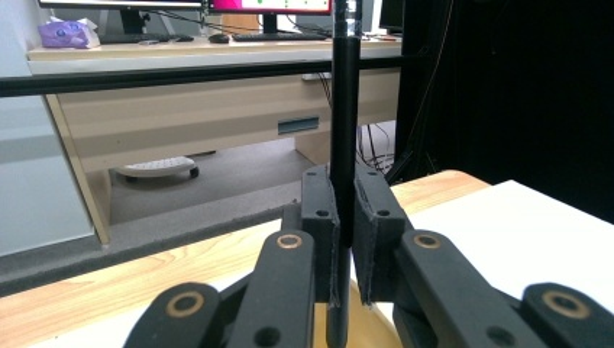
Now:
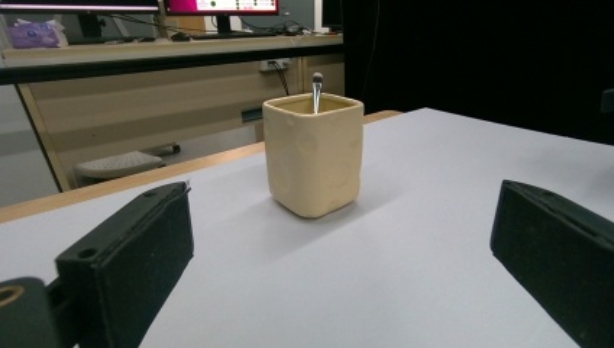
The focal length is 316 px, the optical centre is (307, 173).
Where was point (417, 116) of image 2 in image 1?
[503, 200]
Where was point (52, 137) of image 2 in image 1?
[76, 141]
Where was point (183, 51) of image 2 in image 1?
[218, 56]
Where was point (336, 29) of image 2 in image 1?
[395, 32]
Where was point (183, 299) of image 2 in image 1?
out of view
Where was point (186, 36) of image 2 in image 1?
[224, 38]
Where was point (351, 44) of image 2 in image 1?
[410, 56]
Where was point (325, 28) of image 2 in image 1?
[382, 29]
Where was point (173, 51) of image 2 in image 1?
[207, 56]
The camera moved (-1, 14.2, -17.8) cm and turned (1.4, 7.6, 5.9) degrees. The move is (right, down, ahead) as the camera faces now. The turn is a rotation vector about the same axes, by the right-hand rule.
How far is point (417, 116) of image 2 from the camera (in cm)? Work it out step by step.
Match in image 1: (503, 200)
Lens distortion: small
Corrected for the turn = (503, 200) rotated by (-1.4, -7.6, -5.9) degrees = (451, 189)
Parallax in y = 189 - 116 = 73 px
Pixels from centre = 189 - 173 = 16 px
Depth = (focal length * move down - pixels from centre * move ahead) / parallax = (316 * 14.2 - 16 * (-17.8)) / 73 = (4487.2 - (-284.8)) / 73 = 4772 / 73 = 65.4 cm
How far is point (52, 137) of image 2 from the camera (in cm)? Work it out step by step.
Match in image 1: (76, 141)
Lens distortion: small
Corrected for the turn = (76, 141) rotated by (-1.4, -7.6, -5.9) degrees = (3, 174)
Parallax in x = 3 - 52 = -49 px
Pixels from centre = 3 - 307 = -304 px
Depth = (focal length * move right - pixels from centre * move ahead) / parallax = (316 * (-1) - (-304) * (-17.8)) / (-49) = (-316 - 5411.2) / (-49) = -5727.2 / (-49) = 116.9 cm
